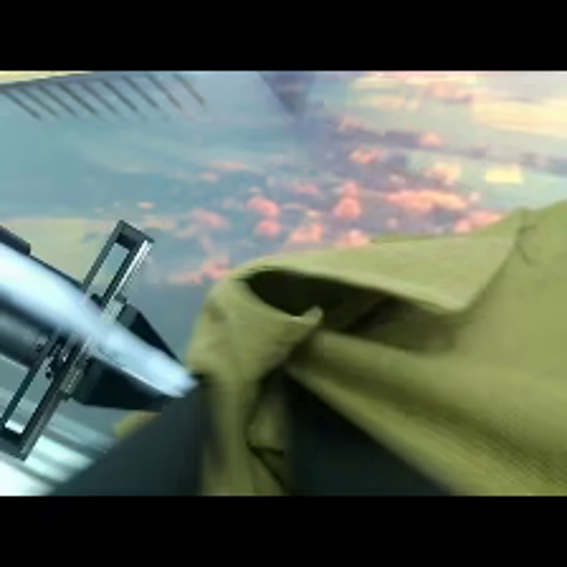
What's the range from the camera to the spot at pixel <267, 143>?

0.577 m

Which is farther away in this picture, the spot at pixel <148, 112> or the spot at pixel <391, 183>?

the spot at pixel <148, 112>

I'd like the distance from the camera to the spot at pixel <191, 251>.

0.591 m

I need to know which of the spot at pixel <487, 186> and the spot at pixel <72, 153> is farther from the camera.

the spot at pixel <72, 153>

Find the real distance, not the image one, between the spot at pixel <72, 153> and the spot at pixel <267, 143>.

0.267 m

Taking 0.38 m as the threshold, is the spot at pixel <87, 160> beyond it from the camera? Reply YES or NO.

YES

